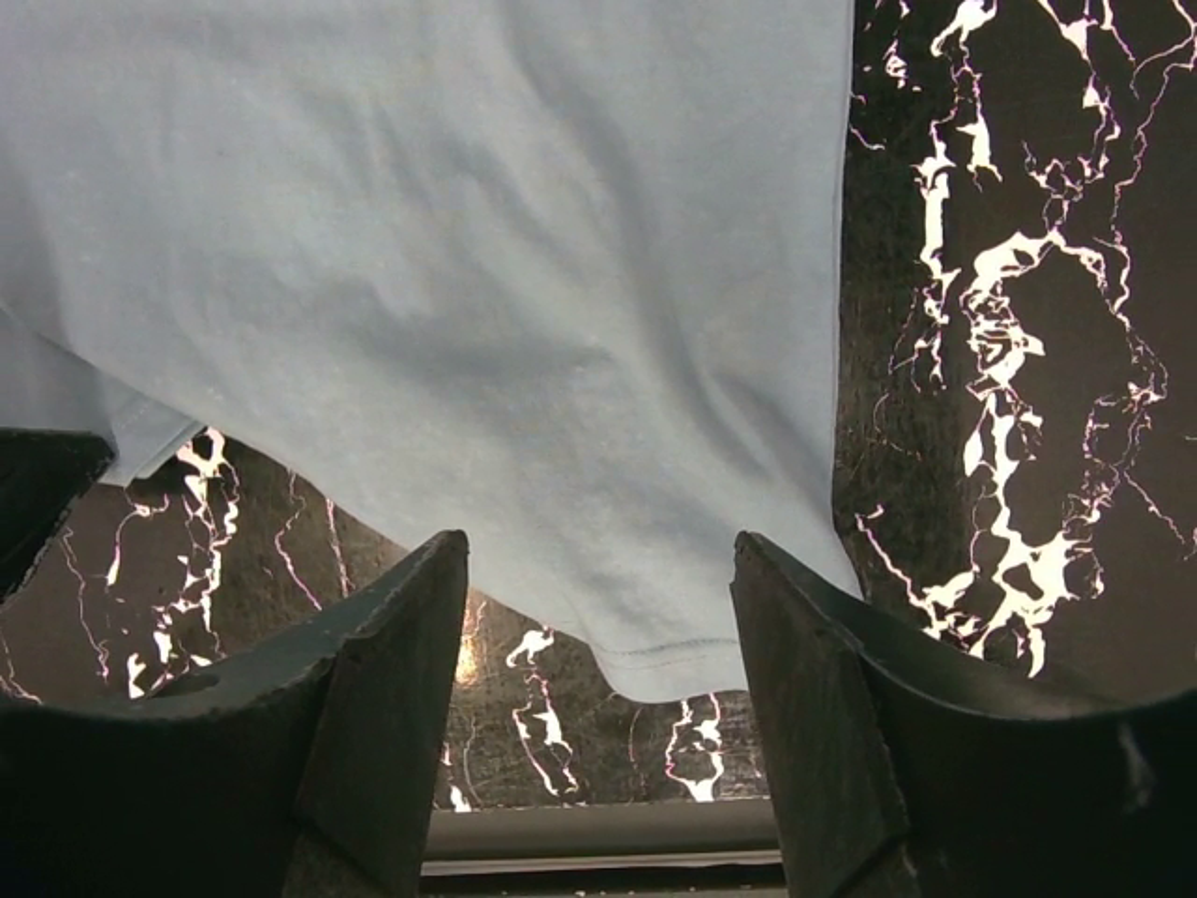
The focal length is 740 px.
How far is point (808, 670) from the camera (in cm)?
9.5
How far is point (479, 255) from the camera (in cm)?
26.1
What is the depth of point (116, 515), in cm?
29.8
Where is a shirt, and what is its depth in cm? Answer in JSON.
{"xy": [655, 637], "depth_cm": 26.6}
